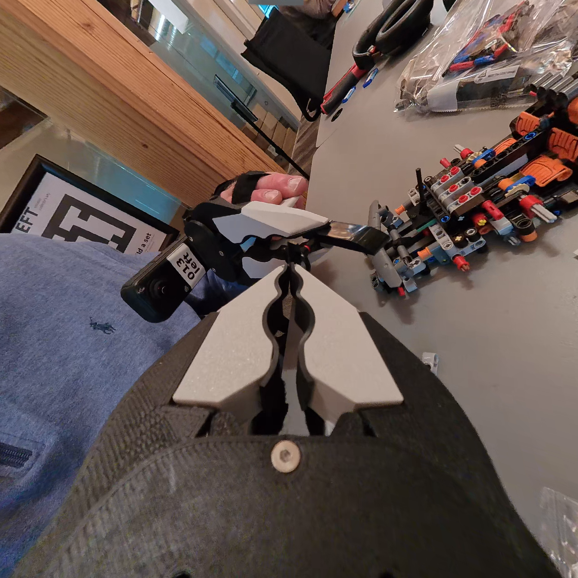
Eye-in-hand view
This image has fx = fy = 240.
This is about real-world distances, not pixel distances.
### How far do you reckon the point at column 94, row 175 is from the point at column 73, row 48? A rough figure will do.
around 125 in

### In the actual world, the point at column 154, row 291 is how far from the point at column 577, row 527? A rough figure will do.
around 11 in

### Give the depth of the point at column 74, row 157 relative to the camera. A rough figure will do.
around 105 in

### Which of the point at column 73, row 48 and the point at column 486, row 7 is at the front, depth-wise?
the point at column 486, row 7

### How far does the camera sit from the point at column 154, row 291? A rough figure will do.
around 8 in

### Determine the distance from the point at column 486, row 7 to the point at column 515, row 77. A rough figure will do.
around 5 in

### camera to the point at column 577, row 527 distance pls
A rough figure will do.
around 4 in

